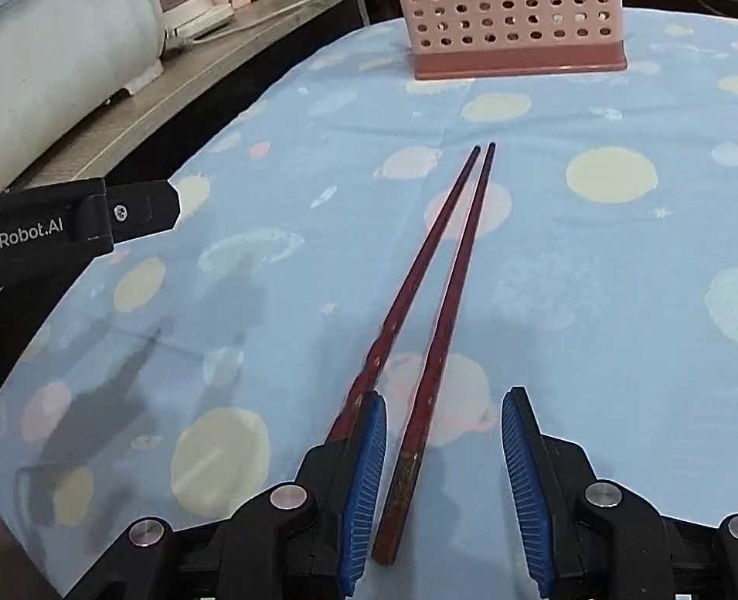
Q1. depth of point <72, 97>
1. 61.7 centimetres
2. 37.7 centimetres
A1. 2

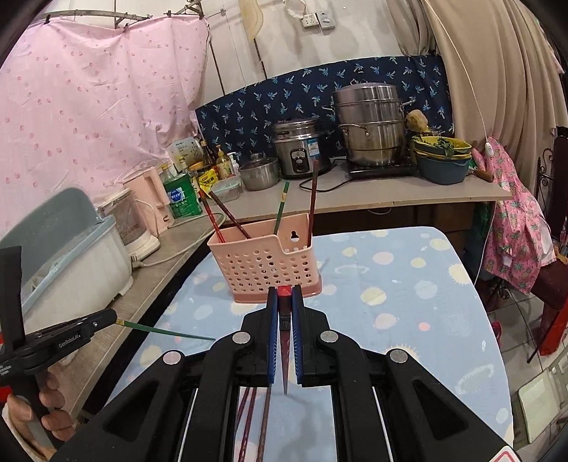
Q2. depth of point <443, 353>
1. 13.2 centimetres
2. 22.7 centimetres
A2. 2

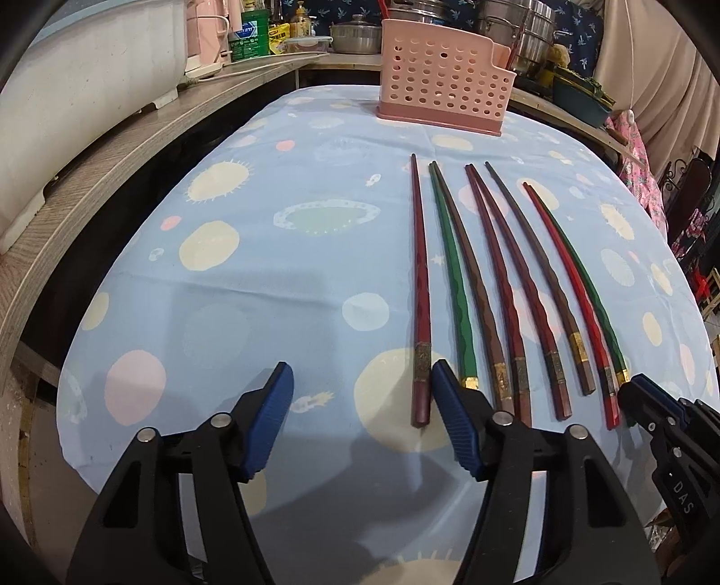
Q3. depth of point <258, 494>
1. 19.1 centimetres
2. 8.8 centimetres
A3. 2

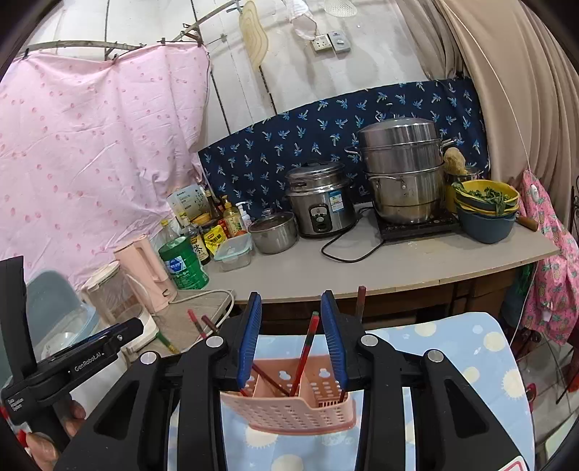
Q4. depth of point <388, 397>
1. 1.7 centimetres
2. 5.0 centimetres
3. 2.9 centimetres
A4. 2

